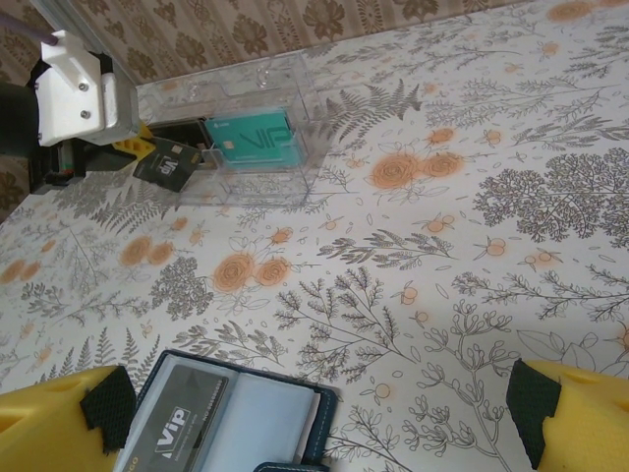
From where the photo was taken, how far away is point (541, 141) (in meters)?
0.309

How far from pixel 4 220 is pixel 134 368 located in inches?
20.92

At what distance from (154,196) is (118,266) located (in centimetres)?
10.5

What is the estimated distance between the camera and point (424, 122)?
37.6 cm

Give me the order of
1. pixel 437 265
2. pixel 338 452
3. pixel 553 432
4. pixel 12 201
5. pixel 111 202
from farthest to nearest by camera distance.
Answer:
pixel 12 201 > pixel 111 202 > pixel 437 265 > pixel 338 452 > pixel 553 432

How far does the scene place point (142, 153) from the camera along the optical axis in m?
0.363

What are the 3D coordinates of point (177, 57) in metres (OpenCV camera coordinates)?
(-0.270, -0.343, 0.734)

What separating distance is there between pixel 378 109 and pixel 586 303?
278 millimetres

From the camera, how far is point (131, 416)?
93 millimetres

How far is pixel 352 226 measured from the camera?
32.8 cm

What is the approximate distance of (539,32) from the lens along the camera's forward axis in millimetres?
395

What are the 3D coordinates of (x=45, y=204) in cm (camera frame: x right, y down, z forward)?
(-42.1, -4.9, 58.8)

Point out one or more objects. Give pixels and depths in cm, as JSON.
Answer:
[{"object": "card holder", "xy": [246, 413], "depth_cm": 25.1}]

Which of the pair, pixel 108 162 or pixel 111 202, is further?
pixel 111 202

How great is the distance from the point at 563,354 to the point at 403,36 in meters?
0.429

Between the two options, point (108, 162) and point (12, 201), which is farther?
point (12, 201)

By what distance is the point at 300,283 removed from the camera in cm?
31.2

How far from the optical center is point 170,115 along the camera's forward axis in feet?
1.390
